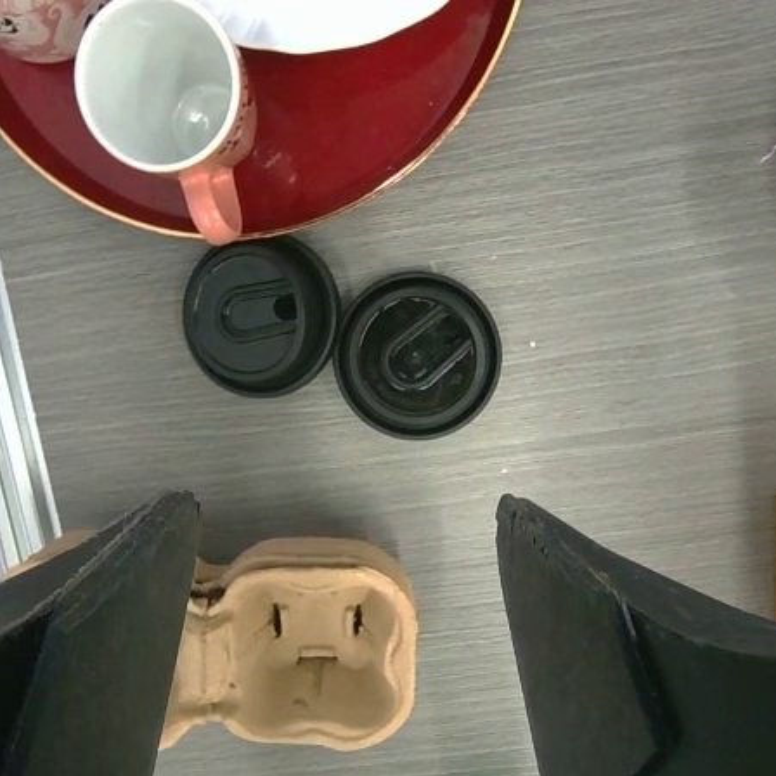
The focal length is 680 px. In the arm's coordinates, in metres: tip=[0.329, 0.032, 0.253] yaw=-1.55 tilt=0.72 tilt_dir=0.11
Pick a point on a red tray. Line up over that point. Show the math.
Red tray: pixel (352, 116)
Going straight down, the gripper lands at: (378, 391)
Offset right in the image ~ -0.016 m
Offset up in the image ~ 0.141 m
Image right, in the arm's axes = (cos(yaw), sin(yaw)) = (cos(-1.55), sin(-1.55)) = (0.021, -1.000)
Image up, in the arm's axes = (-sin(yaw), cos(yaw)) = (1.000, 0.021)
Move = offset right * image right + offset up * image up = -0.016 * (0.021, -1.000) + 0.141 * (1.000, 0.021) = (0.141, 0.019) m
Target = tip + move = (0.329, 0.032) + (0.141, 0.019) = (0.470, 0.051) m
Distance to move = sqrt(0.141**2 + 0.019**2) = 0.142 m
Lined up before the move (within 0.02 m)? 0.142 >= 0.02, so no
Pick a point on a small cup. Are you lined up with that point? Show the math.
Small cup: pixel (160, 77)
Going straight down, the gripper lands at: (378, 391)
Offset right in the image ~ -0.100 m
Offset up in the image ~ 0.146 m
Image right, in the arm's axes = (cos(yaw), sin(yaw)) = (cos(-1.55), sin(-1.55)) = (0.021, -1.000)
Image up, in the arm's axes = (-sin(yaw), cos(yaw)) = (1.000, 0.021)
Move = offset right * image right + offset up * image up = -0.100 * (0.021, -1.000) + 0.146 * (1.000, 0.021) = (0.144, 0.103) m
Target = tip + move = (0.329, 0.032) + (0.144, 0.103) = (0.473, 0.135) m
Distance to move = sqrt(0.144**2 + 0.103**2) = 0.177 m
Lined up (within 0.02 m)? 0.177 >= 0.02, so no
